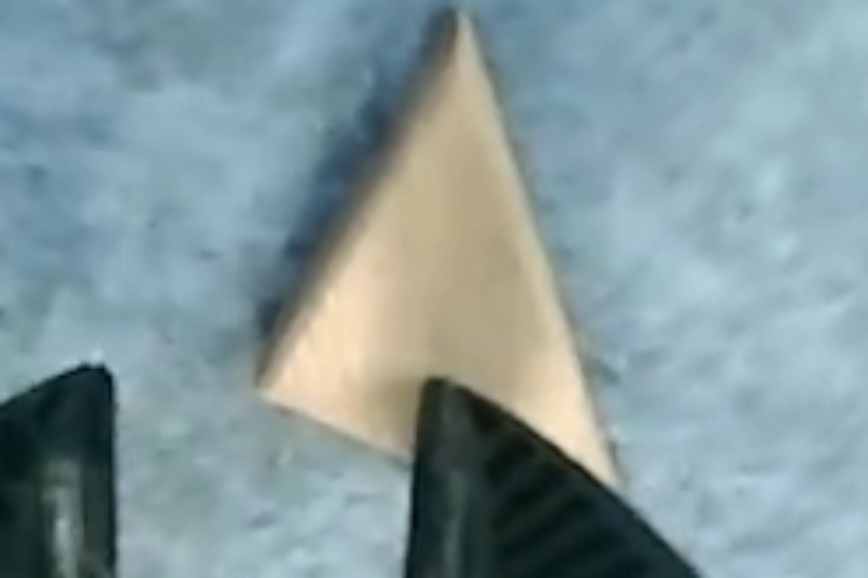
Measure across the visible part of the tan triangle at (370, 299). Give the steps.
Actual span ≈ 2.3 cm
Opposite edges: (266, 333), (543, 244)
Span in the image = sqrt((543 - 266)^2 + (333 - 244)^2) = 291 px
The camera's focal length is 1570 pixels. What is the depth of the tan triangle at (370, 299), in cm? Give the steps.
Depth = focal length * actual span / span in the image = 1570 * 2.3 / 291 = 12.4 cm
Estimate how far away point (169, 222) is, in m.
0.122
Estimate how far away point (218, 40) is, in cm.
11.4
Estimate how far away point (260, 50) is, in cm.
11.4
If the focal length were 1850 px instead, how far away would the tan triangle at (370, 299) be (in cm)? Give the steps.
Depth = focal length * actual span / span in the image = 1850 * 2.3 / 291 = 14.6 cm
